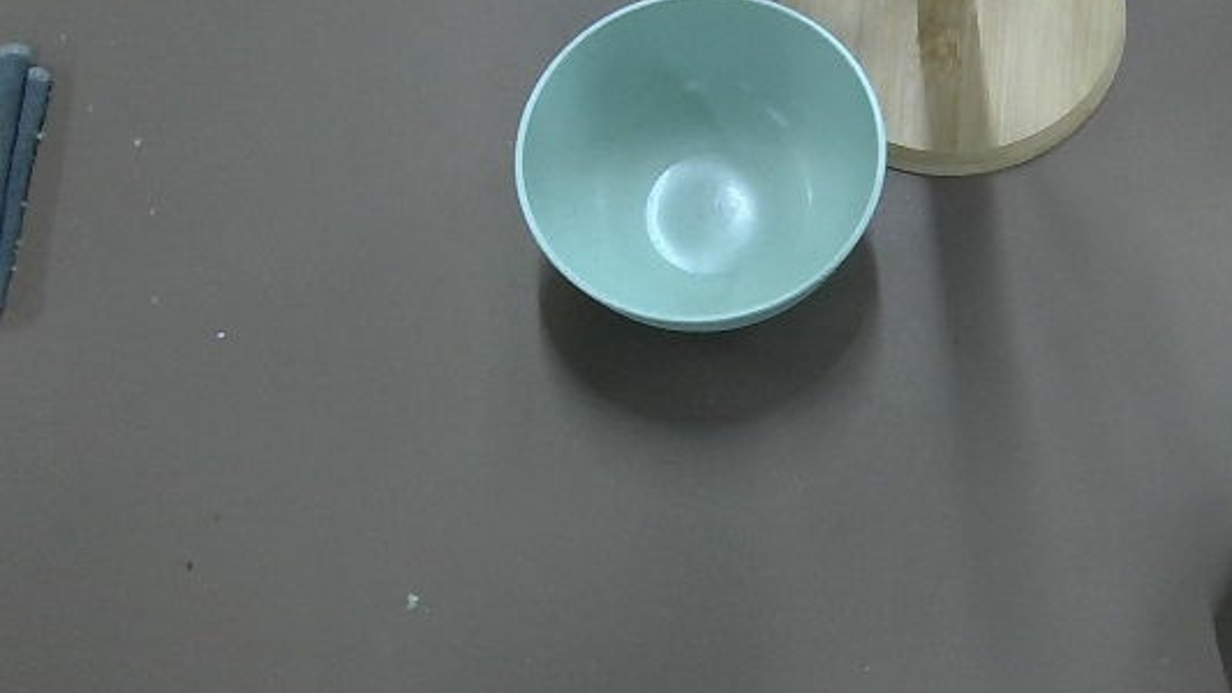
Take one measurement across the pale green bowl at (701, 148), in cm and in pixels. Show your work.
True size ≈ 13.2 cm
Edge pixels: (542, 79), (858, 237)
Apparent size = √((858 - 542)² + (237 - 79)²) = 353 px
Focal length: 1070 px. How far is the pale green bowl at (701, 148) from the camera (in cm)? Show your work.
Distance from the camera = focal length · true size / apparent size = 1070 · 13.2 / 353 = 40.0 cm
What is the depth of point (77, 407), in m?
0.428
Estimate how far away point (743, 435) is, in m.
0.411
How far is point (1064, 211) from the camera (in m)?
0.430
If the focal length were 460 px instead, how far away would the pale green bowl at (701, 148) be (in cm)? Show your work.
Distance from the camera = focal length · true size / apparent size = 460 · 13.2 / 353 = 17.2 cm
